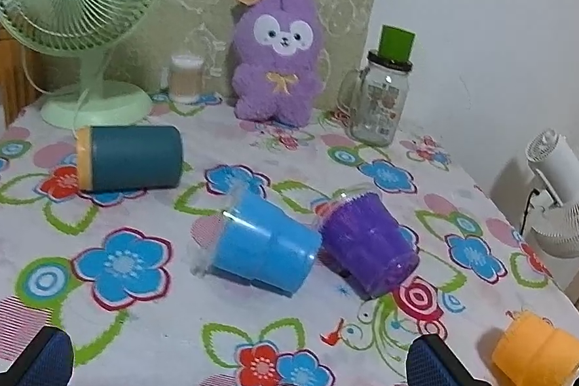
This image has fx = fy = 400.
**Question:** Which way should the camera pan to push the green fan out of the frame as quickly as possible: left or right?
**Answer:** right

**Question:** The dark teal cup seen at (132,158) would fall on which page of a book spread, right or left, if the image is printed mirrored?
**Answer:** right

**Question:** Is pulling the purple cup seen at (368,243) to the right in the photo a way to move it away from the green fan?
**Answer:** yes

**Question:** Suppose the purple cup seen at (368,243) stays put and the purple plush toy gets nudged toward it. Seen from the camera, does the purple plush toy slide left or right?
**Answer:** right

**Question:** Which of the purple plush toy or the dark teal cup seen at (132,158) would come nearer the other if slid leftward in the camera's view?
**Answer:** the purple plush toy

**Question:** To touch the purple plush toy, would the camera have to travel farther than the blue cup seen at (263,246) is from it?
**Answer:** yes

